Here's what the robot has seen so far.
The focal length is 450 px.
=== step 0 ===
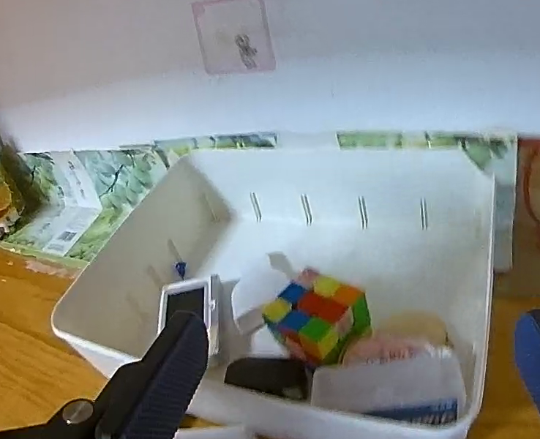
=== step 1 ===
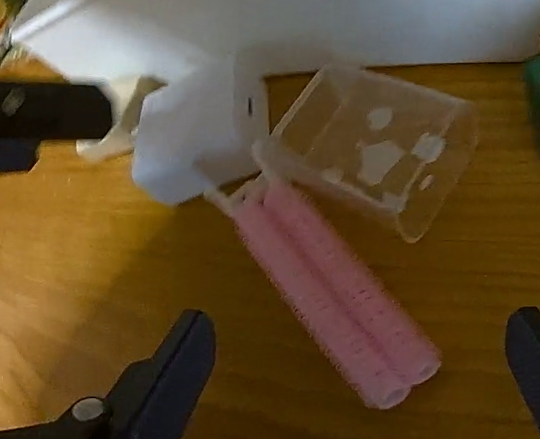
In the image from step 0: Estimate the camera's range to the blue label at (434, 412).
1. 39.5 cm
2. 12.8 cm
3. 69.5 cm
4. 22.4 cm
4
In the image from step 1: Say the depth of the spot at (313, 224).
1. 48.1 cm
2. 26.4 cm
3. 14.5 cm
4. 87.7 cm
3
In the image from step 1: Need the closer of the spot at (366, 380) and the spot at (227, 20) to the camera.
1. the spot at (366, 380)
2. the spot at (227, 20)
1
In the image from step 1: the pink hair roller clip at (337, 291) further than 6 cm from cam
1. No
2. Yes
2
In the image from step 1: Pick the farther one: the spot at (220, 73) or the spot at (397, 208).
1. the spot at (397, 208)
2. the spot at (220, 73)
2
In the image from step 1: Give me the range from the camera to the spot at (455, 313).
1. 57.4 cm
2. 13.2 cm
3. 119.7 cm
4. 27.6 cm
2
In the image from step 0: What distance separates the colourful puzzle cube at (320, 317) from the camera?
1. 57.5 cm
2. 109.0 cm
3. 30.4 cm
3
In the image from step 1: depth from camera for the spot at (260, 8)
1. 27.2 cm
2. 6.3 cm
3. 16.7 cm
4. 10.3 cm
3
